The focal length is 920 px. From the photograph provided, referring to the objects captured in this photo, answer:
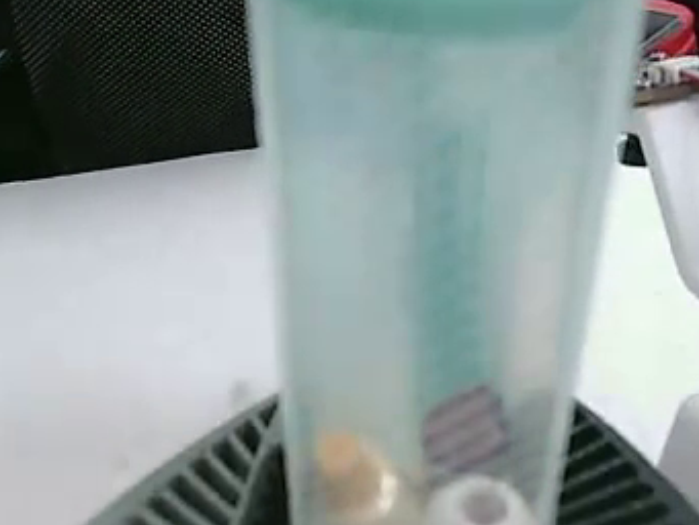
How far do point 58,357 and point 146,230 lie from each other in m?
0.08

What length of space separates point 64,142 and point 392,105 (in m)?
0.65

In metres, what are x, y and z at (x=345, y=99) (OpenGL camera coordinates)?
(0.000, 0.014, -0.079)

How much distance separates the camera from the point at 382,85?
0.08m

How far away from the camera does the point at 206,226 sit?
1.296ft

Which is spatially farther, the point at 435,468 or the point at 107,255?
the point at 107,255

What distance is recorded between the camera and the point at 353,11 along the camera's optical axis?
0.07 meters

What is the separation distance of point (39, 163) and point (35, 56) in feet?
0.34

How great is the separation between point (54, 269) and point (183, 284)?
0.195 feet

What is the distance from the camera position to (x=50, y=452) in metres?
0.30

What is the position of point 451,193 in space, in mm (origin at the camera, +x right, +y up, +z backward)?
(9, 6, -82)

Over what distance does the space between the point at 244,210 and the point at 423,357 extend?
12.43 inches

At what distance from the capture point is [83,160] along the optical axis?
699 mm

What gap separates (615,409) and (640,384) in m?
0.02

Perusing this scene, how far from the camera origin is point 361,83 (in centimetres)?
7.8

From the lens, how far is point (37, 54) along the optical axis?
62.1cm

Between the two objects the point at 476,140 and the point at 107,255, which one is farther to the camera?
the point at 107,255

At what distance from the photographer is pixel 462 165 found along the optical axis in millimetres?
81

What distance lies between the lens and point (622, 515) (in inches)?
4.12

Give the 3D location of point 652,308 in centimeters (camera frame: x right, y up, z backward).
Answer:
(11.8, -1.8, -36.0)
